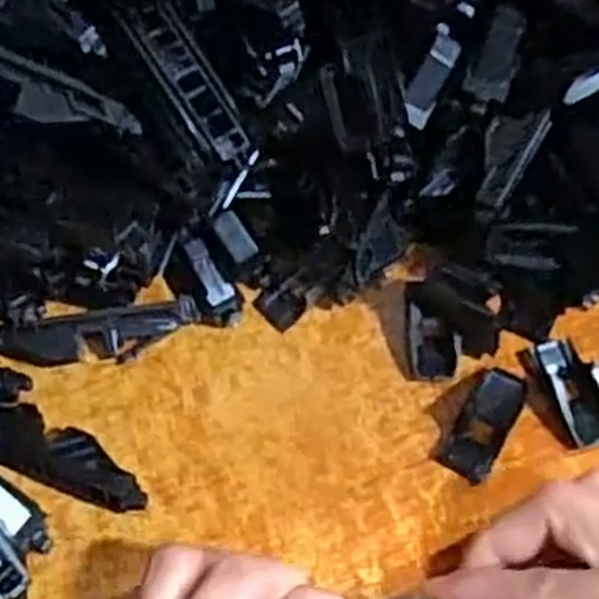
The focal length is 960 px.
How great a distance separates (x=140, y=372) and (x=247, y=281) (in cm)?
5.4

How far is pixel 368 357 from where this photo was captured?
0.37 m

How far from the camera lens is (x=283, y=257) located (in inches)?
14.80

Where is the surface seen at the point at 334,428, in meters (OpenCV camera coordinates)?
(0.012, 0.047, 0.354)

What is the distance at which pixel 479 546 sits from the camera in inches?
12.39

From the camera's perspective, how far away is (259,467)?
0.35 metres

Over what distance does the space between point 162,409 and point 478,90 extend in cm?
16.3

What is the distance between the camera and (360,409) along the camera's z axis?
0.36 metres

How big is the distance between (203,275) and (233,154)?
5.5 centimetres

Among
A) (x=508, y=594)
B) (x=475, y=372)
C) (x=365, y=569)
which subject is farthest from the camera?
(x=475, y=372)

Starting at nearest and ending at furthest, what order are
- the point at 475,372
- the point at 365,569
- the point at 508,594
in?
the point at 508,594 < the point at 365,569 < the point at 475,372

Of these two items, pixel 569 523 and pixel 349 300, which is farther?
pixel 349 300

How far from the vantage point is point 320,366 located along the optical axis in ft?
1.20

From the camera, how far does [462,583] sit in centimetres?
30.1

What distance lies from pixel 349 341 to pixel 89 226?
0.351ft

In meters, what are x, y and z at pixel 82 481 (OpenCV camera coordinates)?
(-0.074, 0.062, 0.328)

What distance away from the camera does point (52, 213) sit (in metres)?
0.34

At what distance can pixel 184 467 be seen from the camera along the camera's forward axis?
348mm

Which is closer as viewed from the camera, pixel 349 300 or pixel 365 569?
pixel 365 569

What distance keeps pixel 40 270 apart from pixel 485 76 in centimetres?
17.2

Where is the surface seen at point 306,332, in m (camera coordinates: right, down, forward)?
(0.003, 0.013, 0.372)
